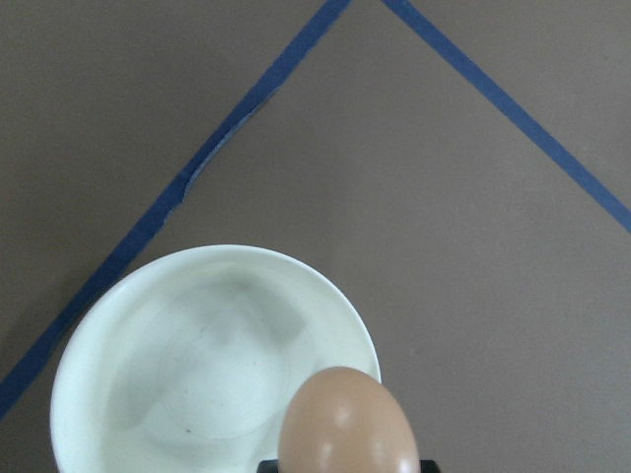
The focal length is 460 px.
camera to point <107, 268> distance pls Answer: Approx. 21 centimetres.
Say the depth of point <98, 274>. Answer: Approx. 21 centimetres.
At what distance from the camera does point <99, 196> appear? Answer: Approx. 21 centimetres.
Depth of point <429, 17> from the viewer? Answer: Approx. 24 centimetres.
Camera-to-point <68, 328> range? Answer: Approx. 20 centimetres.
